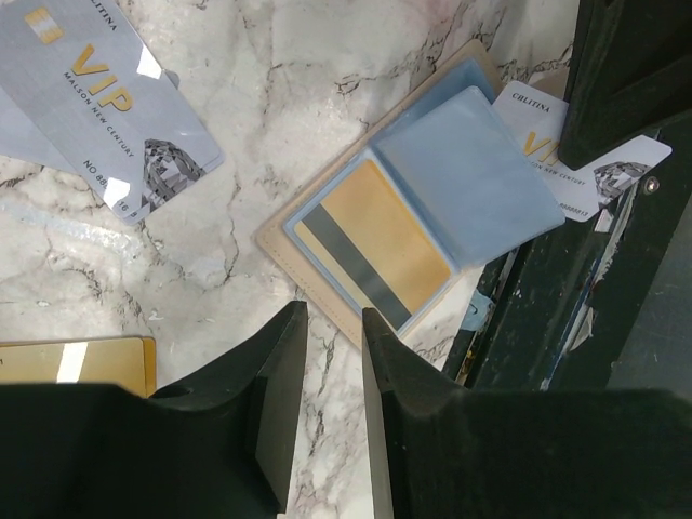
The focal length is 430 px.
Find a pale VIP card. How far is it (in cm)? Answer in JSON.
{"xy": [78, 69], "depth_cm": 17.1}
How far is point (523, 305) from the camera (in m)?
0.287
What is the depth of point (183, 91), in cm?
18.6
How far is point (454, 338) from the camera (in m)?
0.292
